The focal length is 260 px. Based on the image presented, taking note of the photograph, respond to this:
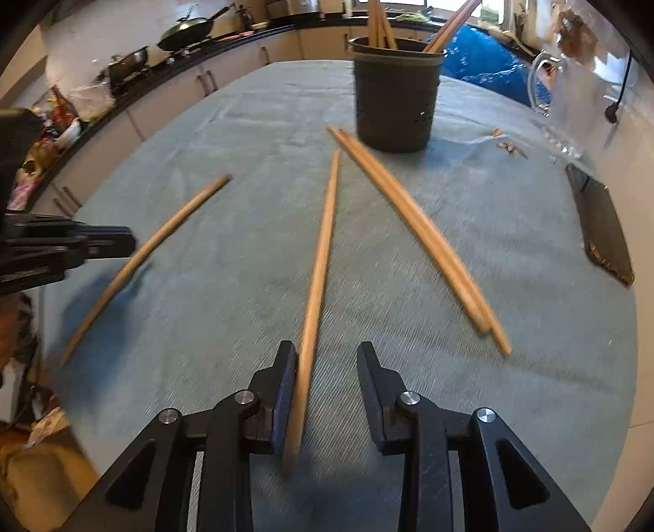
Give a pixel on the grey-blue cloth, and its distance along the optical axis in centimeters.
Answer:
(229, 302), 14.9 centimeters

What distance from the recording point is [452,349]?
0.121 metres

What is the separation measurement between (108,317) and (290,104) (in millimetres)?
328

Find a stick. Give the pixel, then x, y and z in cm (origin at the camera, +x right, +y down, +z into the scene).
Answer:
(319,268), at (-0.5, 0.2, 15.0)

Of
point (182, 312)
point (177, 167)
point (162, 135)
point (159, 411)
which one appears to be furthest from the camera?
point (162, 135)

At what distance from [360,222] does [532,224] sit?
0.148m

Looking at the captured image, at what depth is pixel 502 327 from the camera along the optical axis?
123 millimetres

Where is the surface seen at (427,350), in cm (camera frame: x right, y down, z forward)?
(5.3, 4.4, 12.3)

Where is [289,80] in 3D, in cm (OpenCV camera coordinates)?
(-6.5, -33.7, 37.1)

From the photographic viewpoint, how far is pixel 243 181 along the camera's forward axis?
212 millimetres

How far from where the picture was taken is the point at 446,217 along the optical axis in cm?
16.9

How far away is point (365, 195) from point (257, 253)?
8.8 centimetres

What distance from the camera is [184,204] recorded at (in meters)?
0.208

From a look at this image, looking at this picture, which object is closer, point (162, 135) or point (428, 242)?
point (428, 242)

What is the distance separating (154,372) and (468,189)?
269 mm

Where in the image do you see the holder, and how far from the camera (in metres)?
[394,105], 0.174 metres

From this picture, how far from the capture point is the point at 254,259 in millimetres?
165

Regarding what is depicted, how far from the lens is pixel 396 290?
0.143m

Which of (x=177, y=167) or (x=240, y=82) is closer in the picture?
(x=177, y=167)

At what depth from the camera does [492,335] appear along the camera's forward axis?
0.121m
